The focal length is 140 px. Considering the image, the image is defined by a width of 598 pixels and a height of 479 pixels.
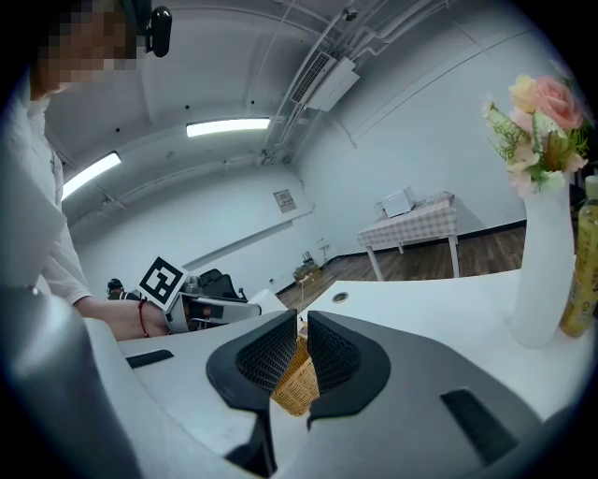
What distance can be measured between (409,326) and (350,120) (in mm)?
2959

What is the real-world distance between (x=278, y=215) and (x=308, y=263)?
129.3 centimetres

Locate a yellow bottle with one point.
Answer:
[584, 270]

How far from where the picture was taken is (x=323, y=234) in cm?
373.2

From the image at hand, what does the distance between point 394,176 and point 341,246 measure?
196.3 cm

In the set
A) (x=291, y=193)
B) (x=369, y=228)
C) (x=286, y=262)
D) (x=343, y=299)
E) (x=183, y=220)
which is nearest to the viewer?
(x=343, y=299)

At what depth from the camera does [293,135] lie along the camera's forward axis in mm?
2915

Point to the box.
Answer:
[299,387]

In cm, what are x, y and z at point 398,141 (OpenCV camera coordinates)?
(143.1, -144.3, 158.5)

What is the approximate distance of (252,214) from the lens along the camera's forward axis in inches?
114.67

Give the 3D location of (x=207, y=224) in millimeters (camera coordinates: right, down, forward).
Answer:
(-1823, -288, 2456)

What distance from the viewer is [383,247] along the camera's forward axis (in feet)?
8.137

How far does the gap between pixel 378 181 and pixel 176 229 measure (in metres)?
3.754

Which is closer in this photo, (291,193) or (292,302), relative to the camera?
(292,302)

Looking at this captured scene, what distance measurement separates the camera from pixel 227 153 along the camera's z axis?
2410 mm

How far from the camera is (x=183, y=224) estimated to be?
2229 mm

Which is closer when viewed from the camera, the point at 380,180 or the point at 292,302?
the point at 380,180

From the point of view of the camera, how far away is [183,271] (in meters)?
0.160

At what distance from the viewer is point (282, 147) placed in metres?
2.901
